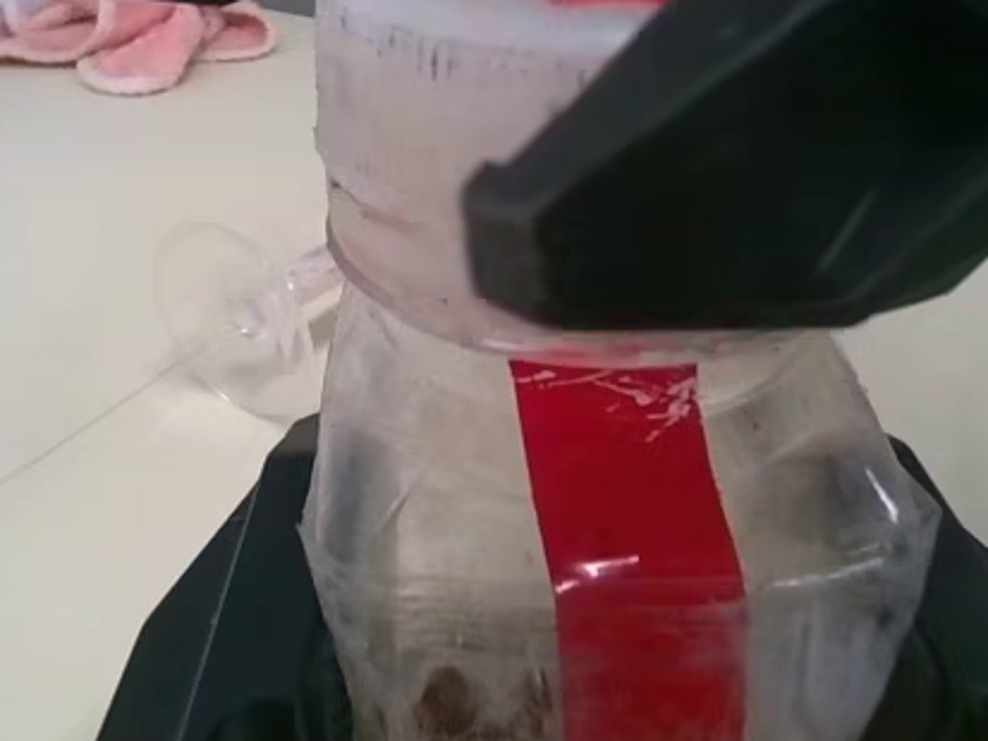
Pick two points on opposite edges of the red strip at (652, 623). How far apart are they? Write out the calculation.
Real size: about 1.1 cm
Endpoints: (558, 635), (741, 613)
Size in the image = sqrt((741 - 558)^2 + (635 - 613)^2) = 184 px
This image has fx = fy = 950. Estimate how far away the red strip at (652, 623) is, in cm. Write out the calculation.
Depth = focal length * real size / size in the image = 950 * 1.1 / 184 = 5.7 cm
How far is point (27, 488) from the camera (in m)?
0.29
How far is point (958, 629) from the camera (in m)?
0.06
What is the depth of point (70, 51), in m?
0.62
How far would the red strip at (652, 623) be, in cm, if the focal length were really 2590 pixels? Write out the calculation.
Depth = focal length * real size / size in the image = 2590 * 1.1 / 184 = 15.5 cm
